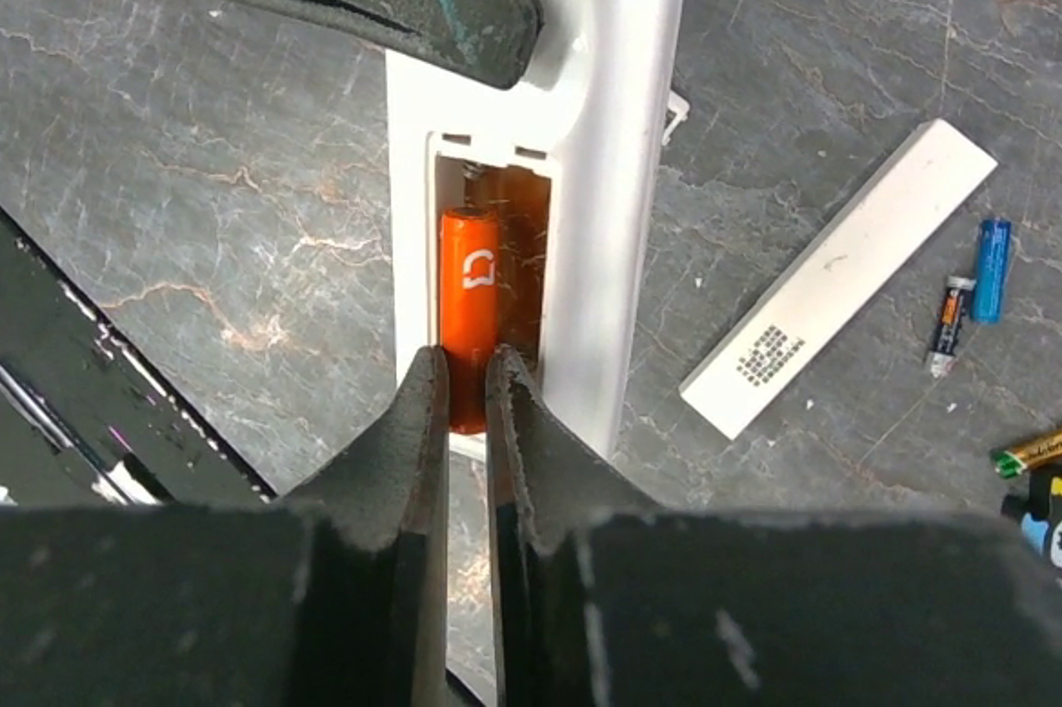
Q1. Can you estimate how wide the orange battery near (471, 291) actually is in mm? A rough figure will do.
A1. Width-wise, the orange battery near (471, 291) comes in at 11 mm.

Q2. Quick one: depth of the blue battery near (993, 269) in mm? A rough figure will do.
A2. The z-distance from the camera to the blue battery near (993, 269) is 318 mm.

Q3. How far from the camera would you say the orange battery near (471, 291) is in mm? A rough figure will do.
A3. The z-distance from the camera to the orange battery near (471, 291) is 140 mm.

